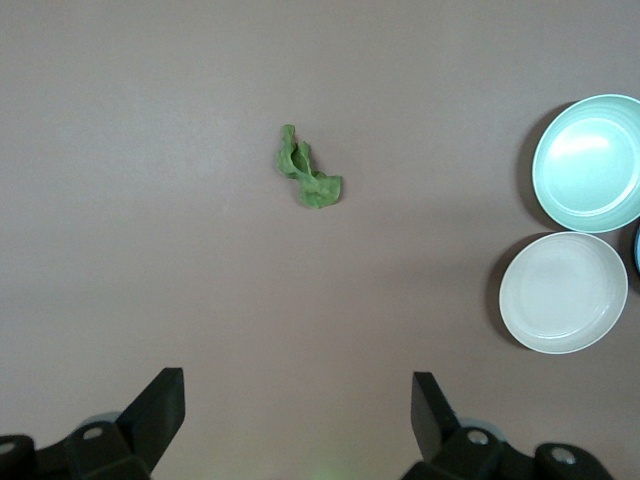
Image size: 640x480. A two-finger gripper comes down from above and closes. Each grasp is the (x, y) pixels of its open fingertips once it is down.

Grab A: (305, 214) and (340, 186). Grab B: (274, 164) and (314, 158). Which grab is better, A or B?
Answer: B

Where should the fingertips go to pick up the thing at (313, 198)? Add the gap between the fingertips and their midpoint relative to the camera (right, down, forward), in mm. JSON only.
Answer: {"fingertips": [[287, 203], [328, 159]], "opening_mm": 88, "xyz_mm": [-23, -93, 577]}

